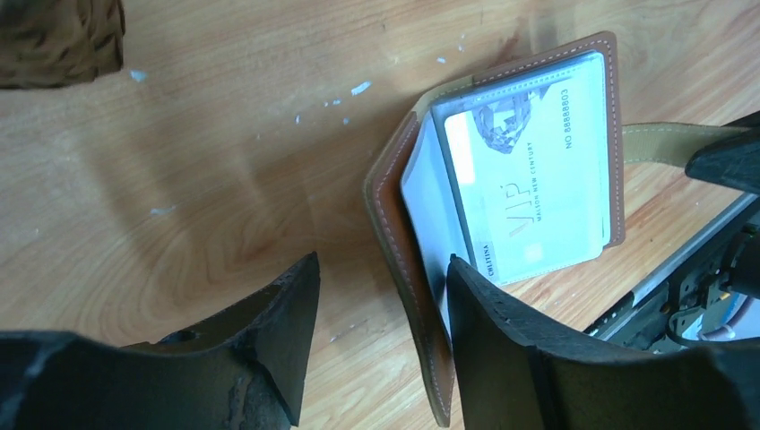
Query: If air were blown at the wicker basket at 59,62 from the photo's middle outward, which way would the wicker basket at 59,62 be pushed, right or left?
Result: left
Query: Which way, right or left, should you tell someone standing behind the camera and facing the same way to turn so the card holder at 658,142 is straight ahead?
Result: right
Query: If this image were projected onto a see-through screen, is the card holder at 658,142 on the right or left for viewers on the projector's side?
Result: right
